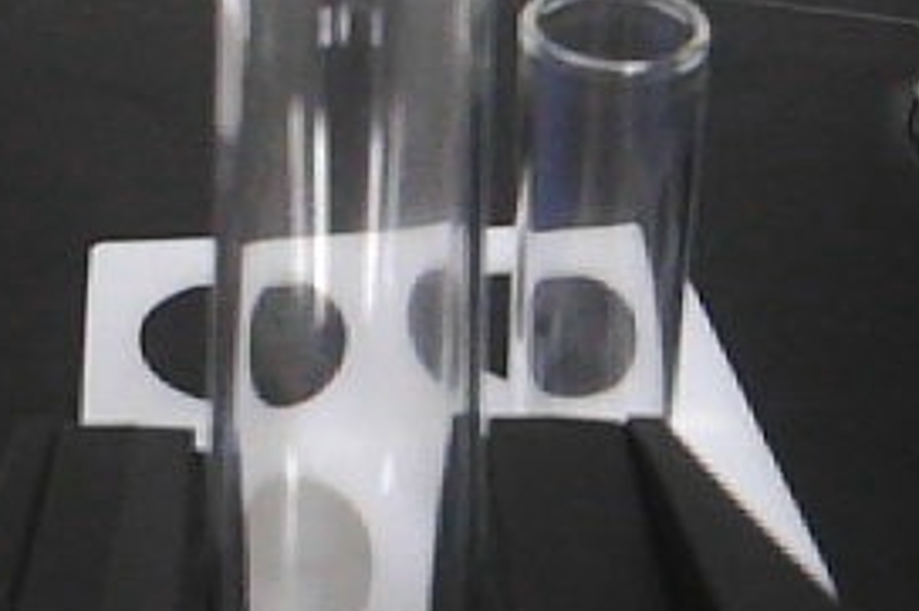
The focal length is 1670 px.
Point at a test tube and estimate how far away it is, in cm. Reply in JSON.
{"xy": [353, 248], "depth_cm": 10.7}
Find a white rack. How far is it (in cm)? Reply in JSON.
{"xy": [606, 369], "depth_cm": 19.3}
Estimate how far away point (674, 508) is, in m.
0.096
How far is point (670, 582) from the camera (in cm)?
9.3
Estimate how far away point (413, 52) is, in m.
0.103
